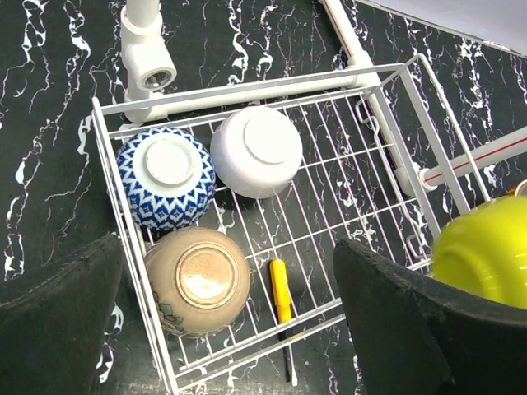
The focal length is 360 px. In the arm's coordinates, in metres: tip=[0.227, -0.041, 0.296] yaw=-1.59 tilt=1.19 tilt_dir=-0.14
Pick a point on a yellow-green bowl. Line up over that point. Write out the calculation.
Yellow-green bowl: at (511, 248)
Where the gripper would land: (167, 276)
Error right in the image ≈ 0.181 m
Error up in the image ≈ 0.007 m
Image right, in the arm's axes = (cos(yaw), sin(yaw)) = (cos(-1.59), sin(-1.59)) = (-0.019, -1.000)
Image up, in the arm's axes = (-sin(yaw), cos(yaw)) = (1.000, -0.019)
Move = error right × image right + error up × image up = 0.181 × (-0.019, -1.000) + 0.007 × (1.000, -0.019) = (0.004, -0.181) m
New position = tip + move = (0.227, -0.041) + (0.004, -0.181) = (0.231, -0.222) m
Length of the move = √(0.004² + (-0.181)²) = 0.181 m
Lined up already (within 0.02 m)? 0.181 ≥ 0.02, so no
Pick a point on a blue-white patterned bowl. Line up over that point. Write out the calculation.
Blue-white patterned bowl: at (165, 162)
Where the gripper would land: (167, 276)
Error right in the image ≈ -0.008 m
Error up in the image ≈ 0.107 m
Image right, in the arm's axes = (cos(yaw), sin(yaw)) = (cos(-1.59), sin(-1.59)) = (-0.019, -1.000)
Image up, in the arm's axes = (-sin(yaw), cos(yaw)) = (1.000, -0.019)
Move = error right × image right + error up × image up = -0.008 × (-0.019, -1.000) + 0.107 × (1.000, -0.019) = (0.107, 0.006) m
New position = tip + move = (0.227, -0.041) + (0.107, 0.006) = (0.334, -0.035) m
Length of the move = √(0.107² + 0.006²) = 0.107 m
Lined up already (within 0.02 m)? 0.107 ≥ 0.02, so no
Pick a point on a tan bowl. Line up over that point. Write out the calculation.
Tan bowl: at (198, 273)
Where the gripper would land: (167, 276)
Error right in the image ≈ 0.027 m
Error up in the image ≈ 0.004 m
Image right, in the arm's axes = (cos(yaw), sin(yaw)) = (cos(-1.59), sin(-1.59)) = (-0.019, -1.000)
Image up, in the arm's axes = (-sin(yaw), cos(yaw)) = (1.000, -0.019)
Move = error right × image right + error up × image up = 0.027 × (-0.019, -1.000) + 0.004 × (1.000, -0.019) = (0.003, -0.027) m
New position = tip + move = (0.227, -0.041) + (0.003, -0.027) = (0.230, -0.068) m
Length of the move = √(0.003² + (-0.027)²) = 0.027 m
Lined up already (within 0.02 m)? 0.027 ≥ 0.02, so no
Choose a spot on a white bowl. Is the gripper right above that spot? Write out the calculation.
White bowl: at (257, 141)
Where the gripper would land: (167, 276)
Error right in the image ≈ 0.088 m
Error up in the image ≈ 0.145 m
Image right, in the arm's axes = (cos(yaw), sin(yaw)) = (cos(-1.59), sin(-1.59)) = (-0.019, -1.000)
Image up, in the arm's axes = (-sin(yaw), cos(yaw)) = (1.000, -0.019)
Move = error right × image right + error up × image up = 0.088 × (-0.019, -1.000) + 0.145 × (1.000, -0.019) = (0.143, -0.091) m
New position = tip + move = (0.227, -0.041) + (0.143, -0.091) = (0.370, -0.132) m
Length of the move = √(0.143² + (-0.091)²) = 0.169 m
Lined up (within 0.02 m)? 0.169 ≥ 0.02, so no
